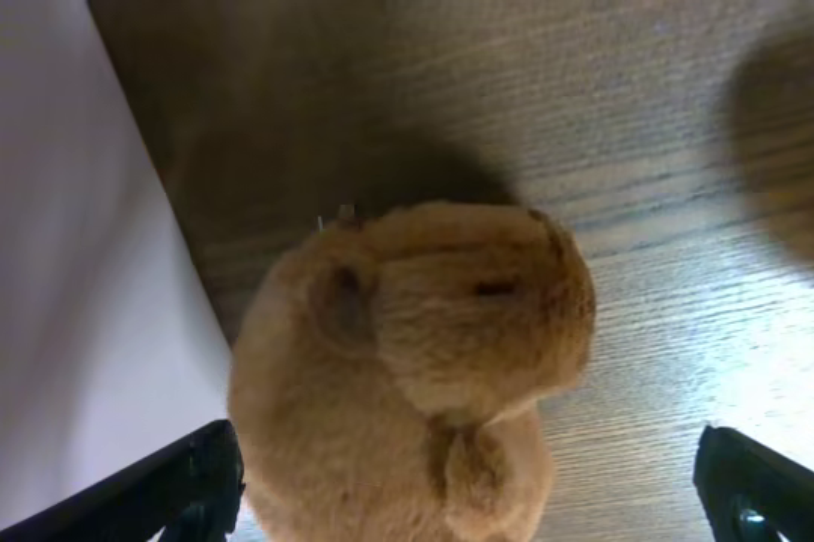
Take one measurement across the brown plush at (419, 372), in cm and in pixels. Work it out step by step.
Actual size ~ 7.9 cm
Edge pixels: (232, 372), (581, 372)
Size in pixels = 581 - 232 = 349 px
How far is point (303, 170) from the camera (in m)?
0.153
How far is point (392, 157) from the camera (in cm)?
15.0
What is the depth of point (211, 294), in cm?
17.1
